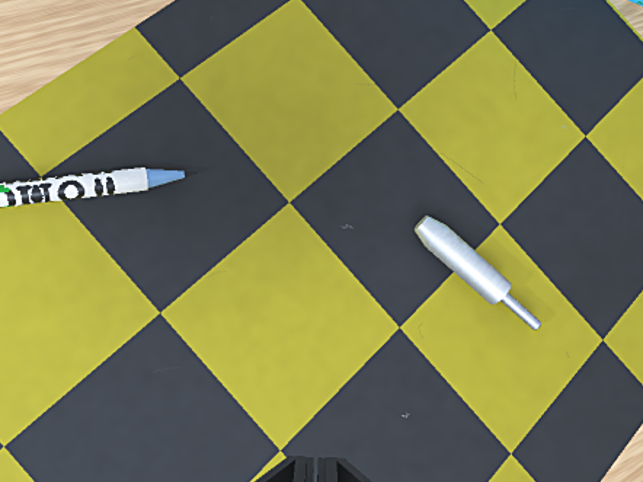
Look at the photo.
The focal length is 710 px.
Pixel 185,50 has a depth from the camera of 24.6 centimeters.
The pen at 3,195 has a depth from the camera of 21.2 centimeters.
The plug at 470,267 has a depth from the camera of 24.8 centimeters.
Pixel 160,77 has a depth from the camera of 24.1 centimeters.
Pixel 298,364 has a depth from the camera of 23.4 centimeters.
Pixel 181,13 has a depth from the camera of 24.9 centimeters.
